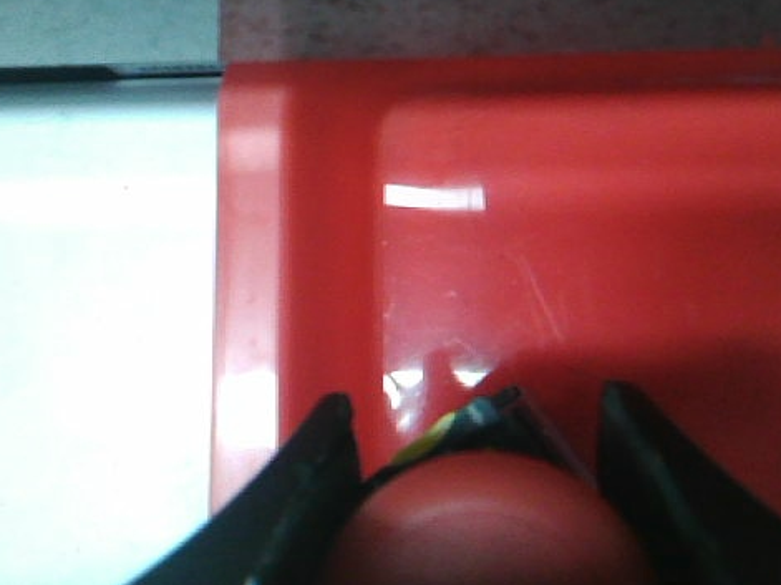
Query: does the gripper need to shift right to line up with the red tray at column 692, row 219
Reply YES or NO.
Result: YES.
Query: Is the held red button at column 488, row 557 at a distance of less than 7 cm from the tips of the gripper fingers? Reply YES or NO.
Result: YES.
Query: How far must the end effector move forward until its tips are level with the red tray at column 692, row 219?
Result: The red tray at column 692, row 219: 5.7 cm.
